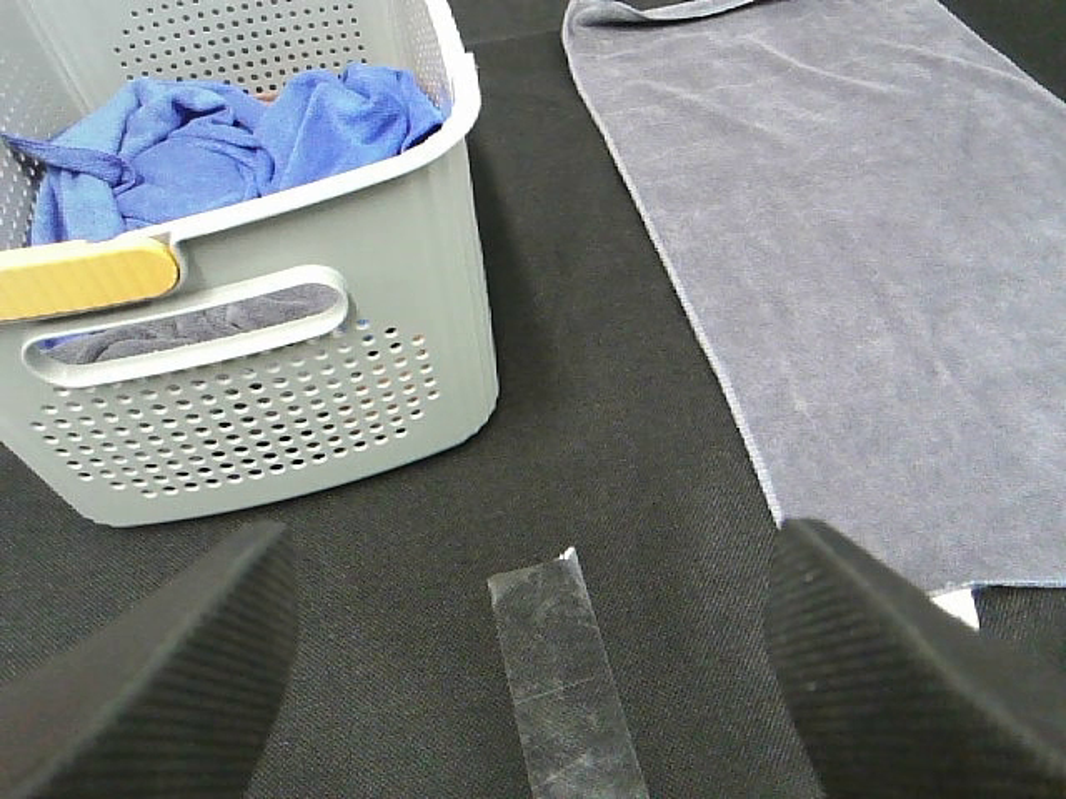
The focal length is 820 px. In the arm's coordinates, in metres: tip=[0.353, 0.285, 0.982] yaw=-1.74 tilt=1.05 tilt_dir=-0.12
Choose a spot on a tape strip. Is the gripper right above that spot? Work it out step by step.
Tape strip: at (563, 673)
Spot straight below the gripper: below the picture
Error right in the picture ~ -0.002 m
Error up in the picture ~ 0.070 m
Picture right, in the arm's axes = (cos(yaw), sin(yaw)) = (cos(-1.74), sin(-1.74)) = (-0.168, -0.986)
Picture up, in the arm's axes = (-sin(yaw), cos(yaw)) = (0.986, -0.168)
Move = error right * picture right + error up * picture up = -0.002 * (-0.168, -0.986) + 0.070 * (0.986, -0.168) = (0.069, -0.010) m
Goal = tip + move = (0.353, 0.285) + (0.069, -0.010) = (0.422, 0.275) m
Distance to move = sqrt(0.069**2 + (-0.010)**2) = 0.070 m
Lined up (within 0.02 m)? 0.070 >= 0.02, so no
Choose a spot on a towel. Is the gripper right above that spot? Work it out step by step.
Towel: at (850, 283)
Spot straight below the gripper: below the picture
Error right in the picture ~ 0.174 m
Error up in the picture ~ 0.294 m
Picture right, in the arm's axes = (cos(yaw), sin(yaw)) = (cos(-1.74), sin(-1.74)) = (-0.168, -0.986)
Picture up, in the arm's axes = (-sin(yaw), cos(yaw)) = (0.986, -0.168)
Move = error right * picture right + error up * picture up = 0.174 * (-0.168, -0.986) + 0.294 * (0.986, -0.168) = (0.261, -0.221) m
Goal = tip + move = (0.353, 0.285) + (0.261, -0.221) = (0.614, 0.064) m
Distance to move = sqrt(0.261**2 + (-0.221)**2) = 0.342 m
Lined up (within 0.02 m)? 0.342 >= 0.02, so no
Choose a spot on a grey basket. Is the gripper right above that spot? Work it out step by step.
Grey basket: at (267, 401)
Spot straight below the gripper: below the picture
Error right in the picture ~ -0.125 m
Error up in the picture ~ 0.164 m
Picture right, in the arm's axes = (cos(yaw), sin(yaw)) = (cos(-1.74), sin(-1.74)) = (-0.168, -0.986)
Picture up, in the arm's axes = (-sin(yaw), cos(yaw)) = (0.986, -0.168)
Move = error right * picture right + error up * picture up = -0.125 * (-0.168, -0.986) + 0.164 * (0.986, -0.168) = (0.183, 0.096) m
Goal = tip + move = (0.353, 0.285) + (0.183, 0.096) = (0.536, 0.381) m
Distance to move = sqrt(0.183**2 + 0.096**2) = 0.207 m
Lined up (within 0.02 m)? 0.207 >= 0.02, so no
